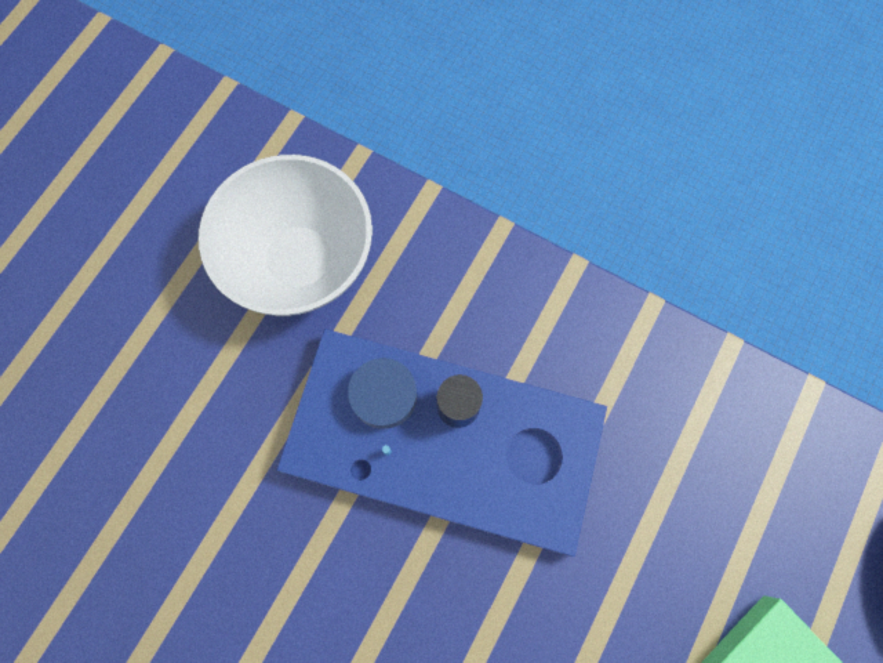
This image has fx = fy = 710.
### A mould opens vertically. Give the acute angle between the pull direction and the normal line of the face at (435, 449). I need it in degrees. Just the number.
0

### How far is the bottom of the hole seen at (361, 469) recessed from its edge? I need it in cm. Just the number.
0.9

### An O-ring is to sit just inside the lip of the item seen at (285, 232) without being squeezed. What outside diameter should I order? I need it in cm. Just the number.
9.7

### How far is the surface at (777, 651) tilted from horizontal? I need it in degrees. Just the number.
0

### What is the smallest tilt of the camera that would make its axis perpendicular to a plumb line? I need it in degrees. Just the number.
74

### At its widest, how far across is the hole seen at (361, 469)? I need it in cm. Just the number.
1.2

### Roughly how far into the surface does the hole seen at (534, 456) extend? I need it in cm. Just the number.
1.0

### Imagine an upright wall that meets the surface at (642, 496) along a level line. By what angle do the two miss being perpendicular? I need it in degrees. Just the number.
0

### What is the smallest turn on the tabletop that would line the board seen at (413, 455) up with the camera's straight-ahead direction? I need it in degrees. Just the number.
76

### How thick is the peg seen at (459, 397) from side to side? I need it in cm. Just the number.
2.6

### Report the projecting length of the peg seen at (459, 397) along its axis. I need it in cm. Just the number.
3.1

